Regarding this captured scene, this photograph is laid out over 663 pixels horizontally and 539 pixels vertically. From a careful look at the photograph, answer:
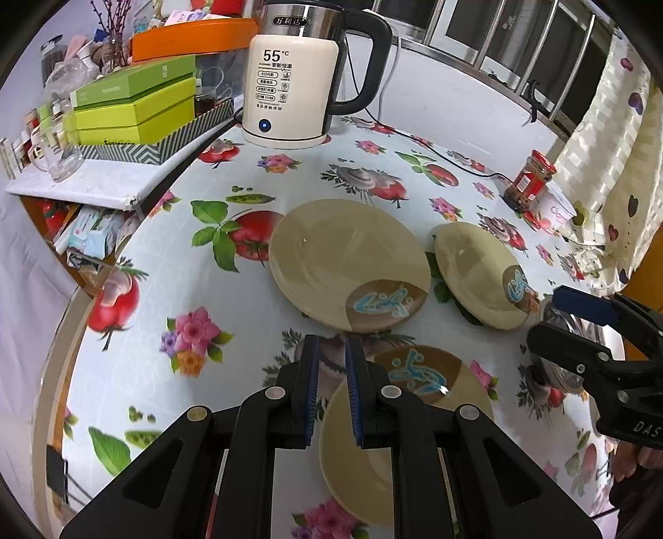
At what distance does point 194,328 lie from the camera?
0.177 meters

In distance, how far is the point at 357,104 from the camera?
0.308 meters

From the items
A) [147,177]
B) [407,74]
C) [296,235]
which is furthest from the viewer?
[407,74]

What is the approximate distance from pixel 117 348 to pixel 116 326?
0.021 m

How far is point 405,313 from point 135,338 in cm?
22.4

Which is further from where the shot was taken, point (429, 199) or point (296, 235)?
point (429, 199)

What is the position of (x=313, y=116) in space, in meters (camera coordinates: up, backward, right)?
(0.236, -0.318, -0.024)

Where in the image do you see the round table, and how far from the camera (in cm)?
(289,178), 29.9 cm

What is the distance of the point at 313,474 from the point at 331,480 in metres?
0.016

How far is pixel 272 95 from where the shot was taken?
275 millimetres

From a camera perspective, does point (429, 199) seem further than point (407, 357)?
Yes

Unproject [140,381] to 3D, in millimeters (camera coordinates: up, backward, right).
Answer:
(-78, -142, -143)

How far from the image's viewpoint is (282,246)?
0.217 metres

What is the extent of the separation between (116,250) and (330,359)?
59.4 cm

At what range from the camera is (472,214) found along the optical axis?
0.351 meters

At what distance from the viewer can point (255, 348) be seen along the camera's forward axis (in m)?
0.180

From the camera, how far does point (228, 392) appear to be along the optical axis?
157 mm

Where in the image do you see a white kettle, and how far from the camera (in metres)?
(289, 91), 0.270 metres

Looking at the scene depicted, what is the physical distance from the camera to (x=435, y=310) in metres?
0.230
